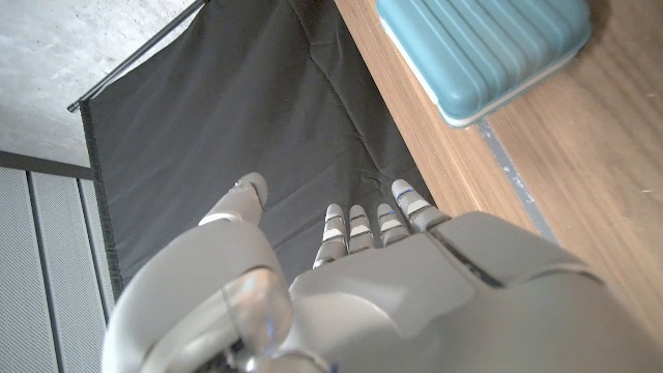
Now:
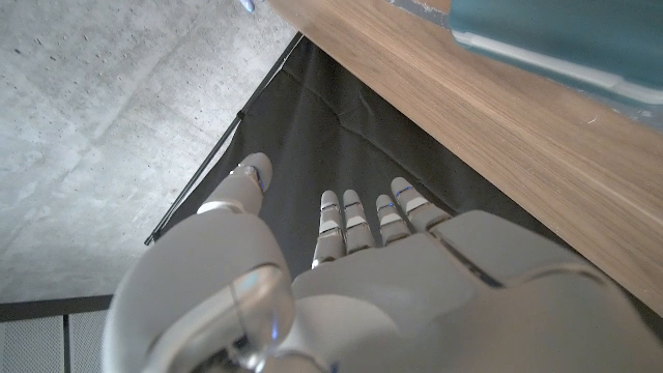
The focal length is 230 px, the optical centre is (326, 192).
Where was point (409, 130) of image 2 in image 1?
[368, 86]
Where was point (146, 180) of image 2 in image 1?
[73, 33]
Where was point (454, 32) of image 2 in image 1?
[380, 16]
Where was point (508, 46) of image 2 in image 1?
[401, 47]
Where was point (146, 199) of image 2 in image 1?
[72, 57]
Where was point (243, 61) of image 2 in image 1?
out of view
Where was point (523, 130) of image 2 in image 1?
[435, 119]
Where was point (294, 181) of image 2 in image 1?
[250, 97]
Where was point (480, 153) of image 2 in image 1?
[409, 129]
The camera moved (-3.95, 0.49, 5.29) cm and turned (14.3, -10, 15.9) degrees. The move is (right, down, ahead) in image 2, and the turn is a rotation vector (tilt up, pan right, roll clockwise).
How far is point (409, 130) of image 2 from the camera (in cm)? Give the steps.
Same point in image 1: (368, 86)
Lens distortion: small, but non-square pixels can throw off triangulation
Depth ≈ 53.4 cm
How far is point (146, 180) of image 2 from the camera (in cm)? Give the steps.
Same point in image 1: (73, 33)
Lens distortion: small, but non-square pixels can throw off triangulation
Depth ≈ 95.2 cm
